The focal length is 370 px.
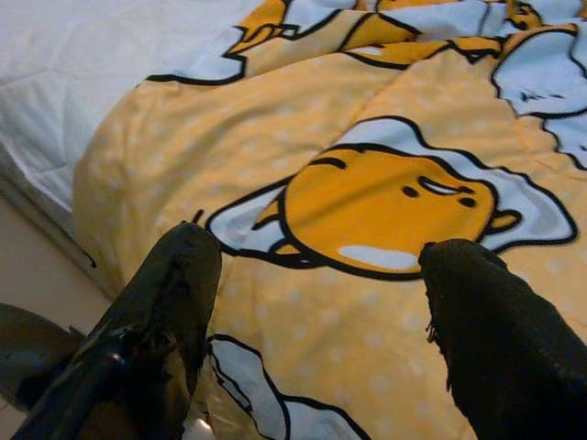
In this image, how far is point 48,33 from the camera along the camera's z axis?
0.44 meters

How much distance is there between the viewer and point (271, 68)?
1.074ft

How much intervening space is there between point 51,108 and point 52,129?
0.082 ft

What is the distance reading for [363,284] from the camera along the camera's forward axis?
0.24m

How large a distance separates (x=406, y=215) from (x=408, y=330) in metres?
0.08

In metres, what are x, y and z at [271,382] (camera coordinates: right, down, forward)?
(-0.014, 0.114, 0.256)

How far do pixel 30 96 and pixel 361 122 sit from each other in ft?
1.22

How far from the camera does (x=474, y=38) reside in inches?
14.46

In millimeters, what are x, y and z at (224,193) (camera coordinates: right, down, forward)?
(-52, -19, 289)

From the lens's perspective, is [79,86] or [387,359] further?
[79,86]

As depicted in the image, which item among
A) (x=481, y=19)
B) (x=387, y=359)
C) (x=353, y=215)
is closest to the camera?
(x=387, y=359)

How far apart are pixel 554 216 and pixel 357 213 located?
0.453 ft

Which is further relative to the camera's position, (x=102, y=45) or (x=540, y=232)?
(x=102, y=45)

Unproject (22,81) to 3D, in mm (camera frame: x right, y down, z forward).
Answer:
(-307, -157, 422)

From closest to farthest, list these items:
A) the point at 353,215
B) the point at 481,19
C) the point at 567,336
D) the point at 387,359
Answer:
the point at 567,336, the point at 387,359, the point at 353,215, the point at 481,19

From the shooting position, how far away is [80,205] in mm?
362

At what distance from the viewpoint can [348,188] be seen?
0.27 meters

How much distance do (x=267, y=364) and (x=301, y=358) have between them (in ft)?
0.09

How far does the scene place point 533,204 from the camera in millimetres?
263

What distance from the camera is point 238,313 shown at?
0.881ft

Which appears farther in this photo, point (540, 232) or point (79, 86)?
point (79, 86)

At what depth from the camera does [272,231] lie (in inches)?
10.28

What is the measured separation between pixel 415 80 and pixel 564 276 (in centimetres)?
20.2
